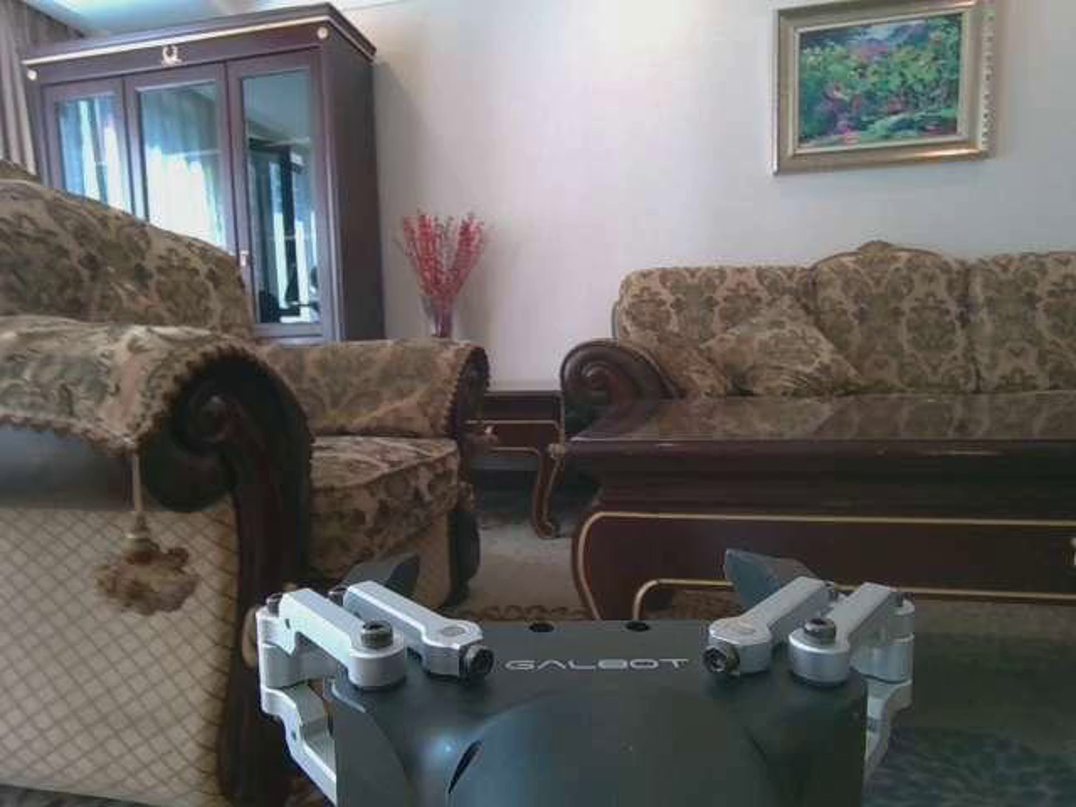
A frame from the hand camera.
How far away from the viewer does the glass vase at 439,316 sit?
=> 294.1 centimeters
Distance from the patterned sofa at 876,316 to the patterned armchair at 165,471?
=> 242.5 centimeters
